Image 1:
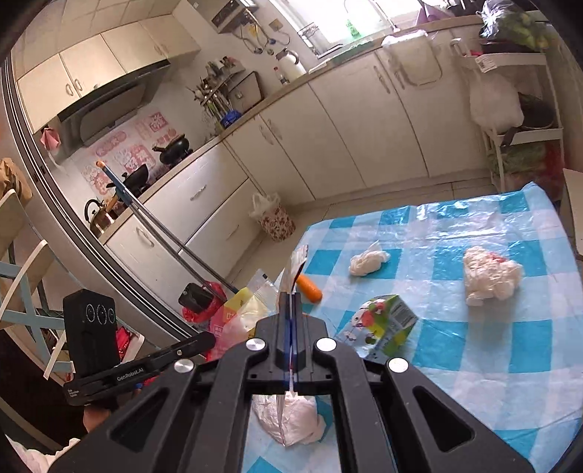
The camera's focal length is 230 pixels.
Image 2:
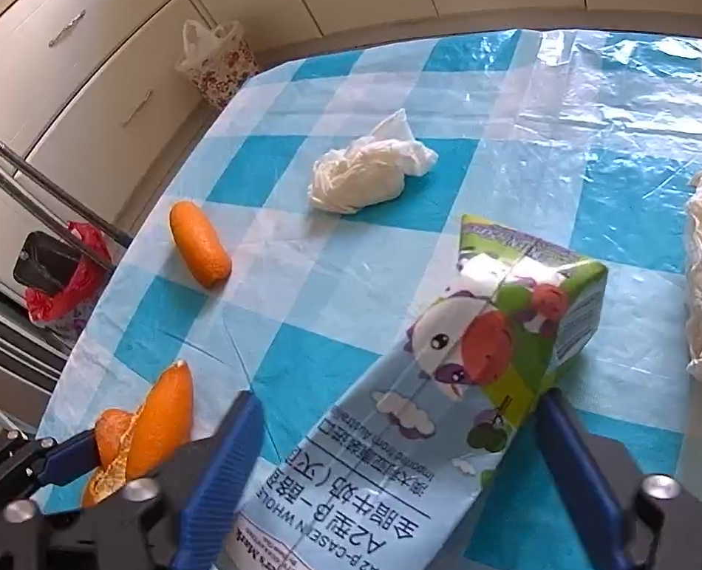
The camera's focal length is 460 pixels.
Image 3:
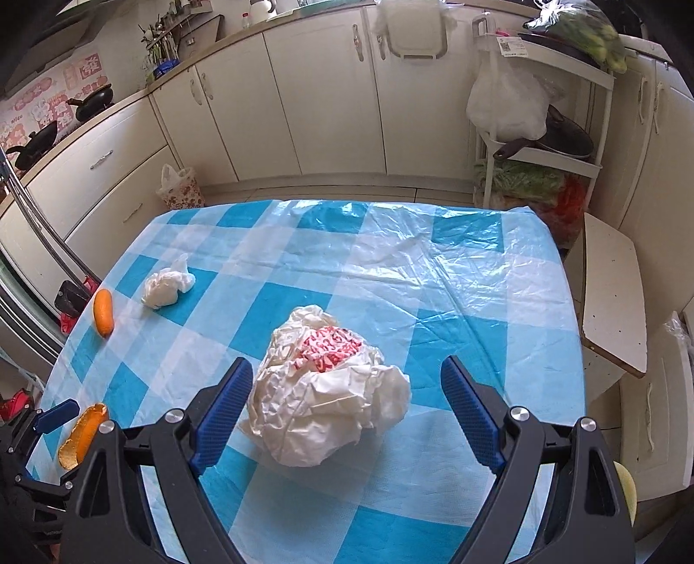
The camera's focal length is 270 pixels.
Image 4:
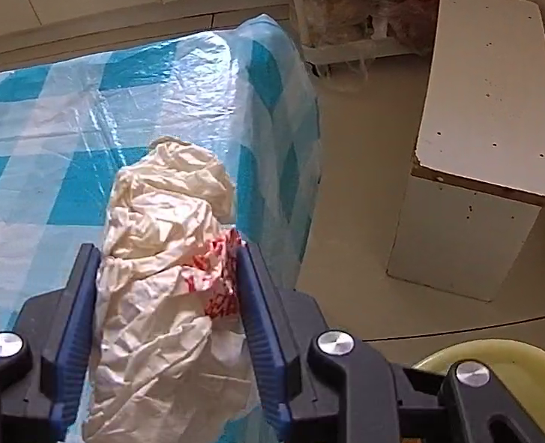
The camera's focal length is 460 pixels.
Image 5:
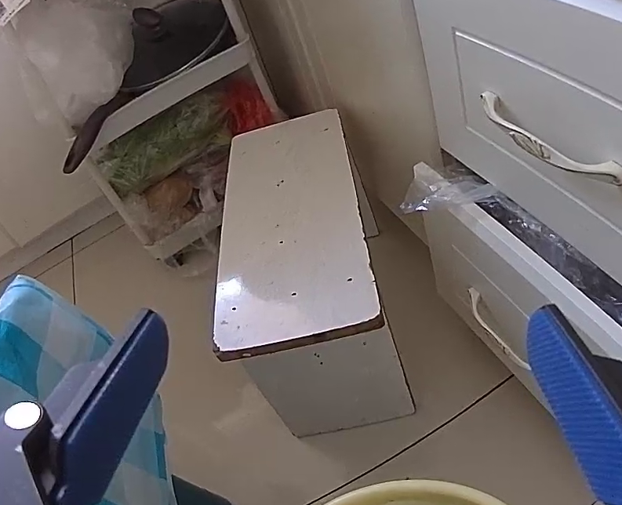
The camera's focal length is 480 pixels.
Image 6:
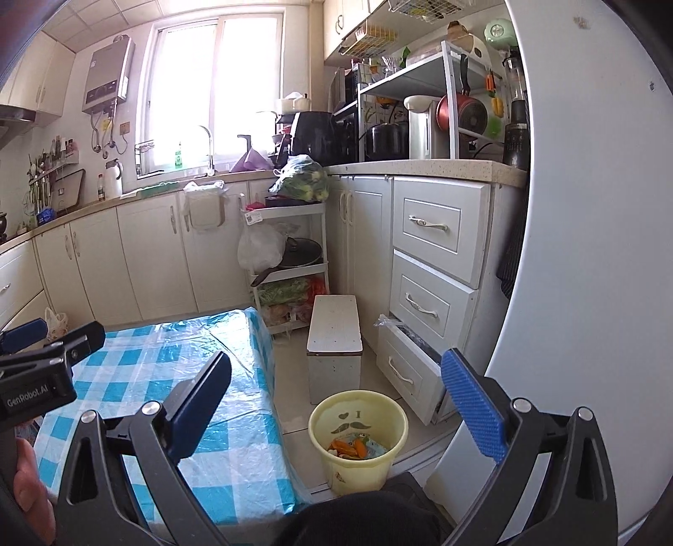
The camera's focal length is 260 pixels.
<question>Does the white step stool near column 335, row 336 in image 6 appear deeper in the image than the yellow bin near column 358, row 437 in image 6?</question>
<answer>yes</answer>
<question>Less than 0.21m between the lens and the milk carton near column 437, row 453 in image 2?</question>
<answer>yes</answer>
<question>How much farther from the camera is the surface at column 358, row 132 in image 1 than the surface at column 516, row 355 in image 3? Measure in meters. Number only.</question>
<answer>0.882</answer>
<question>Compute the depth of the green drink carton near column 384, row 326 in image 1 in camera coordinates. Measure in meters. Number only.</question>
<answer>0.196</answer>
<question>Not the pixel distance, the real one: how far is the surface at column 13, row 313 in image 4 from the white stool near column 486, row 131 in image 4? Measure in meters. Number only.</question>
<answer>0.460</answer>
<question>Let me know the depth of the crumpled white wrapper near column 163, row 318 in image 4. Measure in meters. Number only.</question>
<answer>0.099</answer>
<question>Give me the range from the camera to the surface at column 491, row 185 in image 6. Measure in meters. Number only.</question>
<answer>0.402</answer>
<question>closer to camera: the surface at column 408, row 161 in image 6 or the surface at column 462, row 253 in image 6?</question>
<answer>surface at column 462, row 253 in image 6</answer>
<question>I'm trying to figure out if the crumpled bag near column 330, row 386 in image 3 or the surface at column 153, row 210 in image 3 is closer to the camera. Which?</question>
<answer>crumpled bag near column 330, row 386 in image 3</answer>
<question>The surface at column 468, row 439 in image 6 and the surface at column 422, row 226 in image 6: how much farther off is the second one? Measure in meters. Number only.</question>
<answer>0.260</answer>
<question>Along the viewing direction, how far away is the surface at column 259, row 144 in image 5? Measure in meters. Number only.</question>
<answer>0.669</answer>
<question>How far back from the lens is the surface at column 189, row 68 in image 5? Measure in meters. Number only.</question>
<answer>0.730</answer>
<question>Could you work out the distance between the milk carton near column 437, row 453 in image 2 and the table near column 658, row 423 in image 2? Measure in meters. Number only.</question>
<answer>0.076</answer>
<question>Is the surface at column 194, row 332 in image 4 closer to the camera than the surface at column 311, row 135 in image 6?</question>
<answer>yes</answer>
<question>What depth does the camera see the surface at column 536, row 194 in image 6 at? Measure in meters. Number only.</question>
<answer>0.202</answer>
